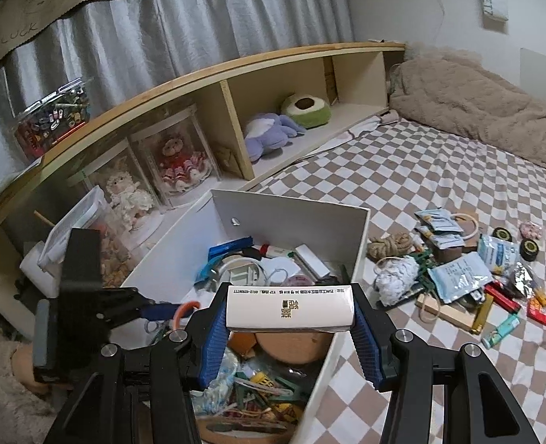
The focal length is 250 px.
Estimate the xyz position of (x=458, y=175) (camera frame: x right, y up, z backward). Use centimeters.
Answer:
(47.6, 12.3, -49.7)

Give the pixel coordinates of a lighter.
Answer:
(502, 328)

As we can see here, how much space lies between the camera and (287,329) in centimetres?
9.5

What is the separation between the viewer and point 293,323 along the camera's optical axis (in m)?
0.095

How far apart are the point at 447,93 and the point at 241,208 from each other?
84.3cm

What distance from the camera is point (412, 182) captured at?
51.4 cm

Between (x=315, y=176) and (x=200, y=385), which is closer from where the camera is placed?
(x=200, y=385)

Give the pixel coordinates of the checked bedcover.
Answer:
(428, 175)

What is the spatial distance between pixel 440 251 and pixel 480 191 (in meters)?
0.285

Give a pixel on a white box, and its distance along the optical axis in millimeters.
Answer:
[289, 308], 98 millimeters

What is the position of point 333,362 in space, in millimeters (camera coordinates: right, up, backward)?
(58, -141, -211)

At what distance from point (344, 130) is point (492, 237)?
1.840 feet

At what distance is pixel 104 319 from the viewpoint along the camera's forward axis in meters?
0.178

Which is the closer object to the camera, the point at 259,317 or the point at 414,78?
the point at 259,317

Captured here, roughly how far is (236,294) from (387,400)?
25.4 centimetres

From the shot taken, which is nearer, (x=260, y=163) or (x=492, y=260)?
(x=492, y=260)

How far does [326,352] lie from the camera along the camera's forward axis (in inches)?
8.97

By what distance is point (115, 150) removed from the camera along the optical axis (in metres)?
0.423

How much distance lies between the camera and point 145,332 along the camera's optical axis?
30.4 centimetres

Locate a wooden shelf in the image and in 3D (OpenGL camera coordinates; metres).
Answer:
[225,75], at (-0.103, 0.302, -0.439)

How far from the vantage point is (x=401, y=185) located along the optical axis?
517 millimetres
